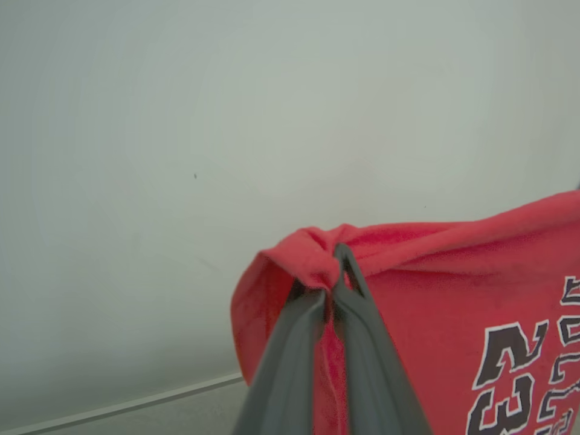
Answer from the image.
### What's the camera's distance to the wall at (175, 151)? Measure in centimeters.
around 44.0 centimeters

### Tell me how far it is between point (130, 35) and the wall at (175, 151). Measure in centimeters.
around 14.8 centimeters

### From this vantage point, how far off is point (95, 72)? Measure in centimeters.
around 36.4 centimeters

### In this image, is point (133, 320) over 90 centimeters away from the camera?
nope

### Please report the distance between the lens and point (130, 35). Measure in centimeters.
around 35.5 centimeters

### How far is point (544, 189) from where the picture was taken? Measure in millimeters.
around 789 millimeters

